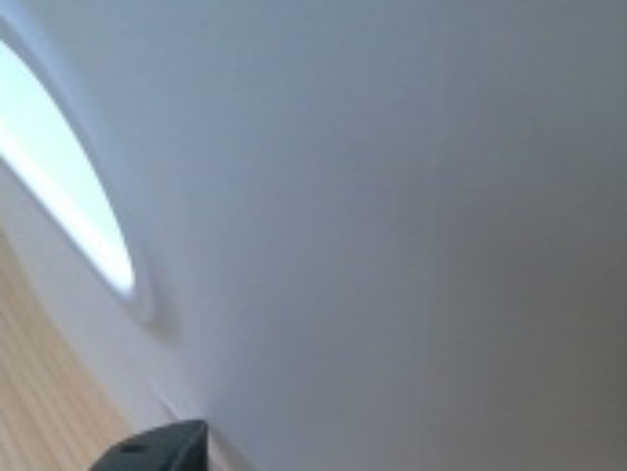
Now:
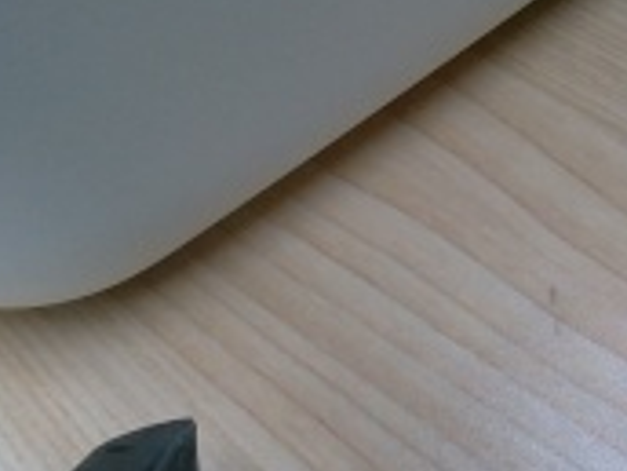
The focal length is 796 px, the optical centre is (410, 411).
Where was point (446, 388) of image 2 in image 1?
out of view
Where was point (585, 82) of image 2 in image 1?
out of view
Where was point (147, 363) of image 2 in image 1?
out of view
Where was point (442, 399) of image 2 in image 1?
out of view
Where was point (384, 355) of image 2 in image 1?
out of view
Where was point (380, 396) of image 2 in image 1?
out of view
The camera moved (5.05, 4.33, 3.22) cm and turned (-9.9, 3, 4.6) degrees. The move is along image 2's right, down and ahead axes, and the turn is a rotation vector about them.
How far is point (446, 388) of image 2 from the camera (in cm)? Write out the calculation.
In image 1: out of view, so can't triangulate
Estimated depth ≈ 12.0 cm
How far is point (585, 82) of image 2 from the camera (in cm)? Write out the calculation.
In image 1: out of view, so can't triangulate
Estimated depth ≈ 15.5 cm
